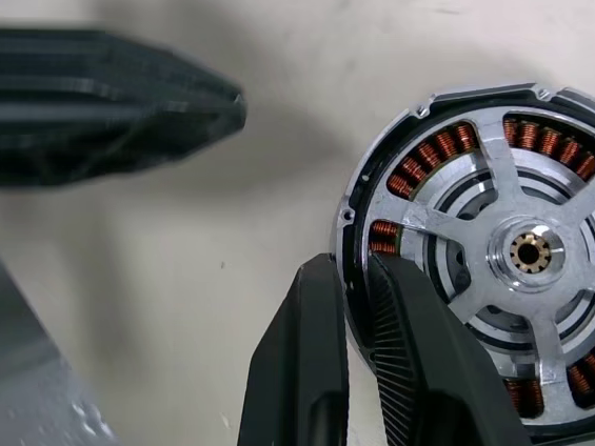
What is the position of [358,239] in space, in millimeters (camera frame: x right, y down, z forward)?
(15, 4, 103)

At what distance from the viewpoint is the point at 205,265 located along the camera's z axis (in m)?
0.130

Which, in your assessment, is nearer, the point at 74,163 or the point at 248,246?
the point at 74,163

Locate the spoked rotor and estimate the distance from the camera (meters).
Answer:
(529,252), 0.091 meters

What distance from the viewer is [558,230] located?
9.0 centimetres

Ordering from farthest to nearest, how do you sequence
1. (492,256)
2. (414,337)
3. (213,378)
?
1. (213,378)
2. (492,256)
3. (414,337)

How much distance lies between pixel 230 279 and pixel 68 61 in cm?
7.6

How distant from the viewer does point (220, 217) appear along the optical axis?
0.131 meters

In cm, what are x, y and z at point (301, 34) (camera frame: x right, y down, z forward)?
(0.1, -6.4, 13.9)

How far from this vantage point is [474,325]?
0.095 metres

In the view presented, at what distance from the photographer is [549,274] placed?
89 millimetres

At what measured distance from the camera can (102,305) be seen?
0.132m

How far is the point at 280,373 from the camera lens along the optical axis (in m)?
0.063

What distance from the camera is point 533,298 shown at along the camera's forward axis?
0.291ft

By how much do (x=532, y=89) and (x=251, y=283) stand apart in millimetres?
92

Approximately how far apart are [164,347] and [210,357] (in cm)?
1.5

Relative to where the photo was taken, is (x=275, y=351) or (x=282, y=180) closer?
(x=275, y=351)

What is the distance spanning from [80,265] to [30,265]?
0.67 inches

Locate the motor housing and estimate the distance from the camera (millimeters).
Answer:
(502, 257), 90 millimeters
